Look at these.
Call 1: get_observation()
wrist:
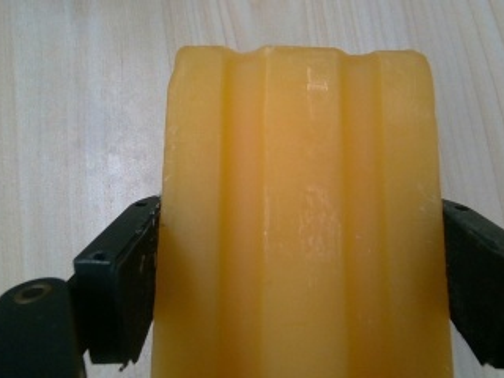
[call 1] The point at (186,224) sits 82 mm from the camera.
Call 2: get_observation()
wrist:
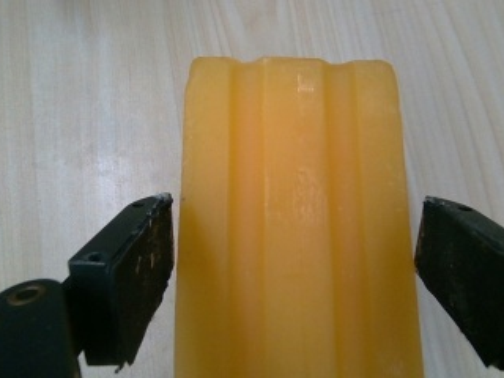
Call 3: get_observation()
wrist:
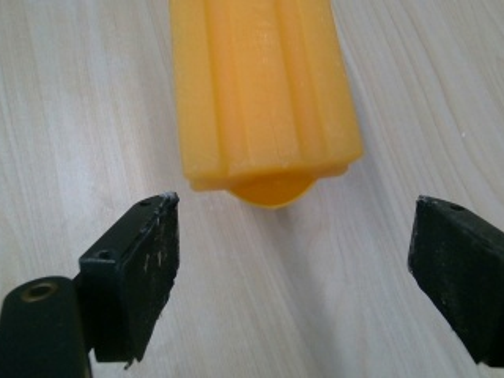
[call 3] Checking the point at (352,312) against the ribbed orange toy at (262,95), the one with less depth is the ribbed orange toy at (262,95).
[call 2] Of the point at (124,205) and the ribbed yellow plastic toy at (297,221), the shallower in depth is the ribbed yellow plastic toy at (297,221).
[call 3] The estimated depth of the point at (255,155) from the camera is 130 mm.
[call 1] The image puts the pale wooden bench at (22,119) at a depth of 181 mm.
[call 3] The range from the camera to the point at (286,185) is 149 mm.
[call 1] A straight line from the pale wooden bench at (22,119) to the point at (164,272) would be 151 mm long.
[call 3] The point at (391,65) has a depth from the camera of 240 mm.
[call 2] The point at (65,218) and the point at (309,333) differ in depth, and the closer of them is the point at (309,333).
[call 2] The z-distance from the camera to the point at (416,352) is 97 mm.
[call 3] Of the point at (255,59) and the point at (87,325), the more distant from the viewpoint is the point at (255,59).
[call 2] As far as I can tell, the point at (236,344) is 98 mm from the camera.
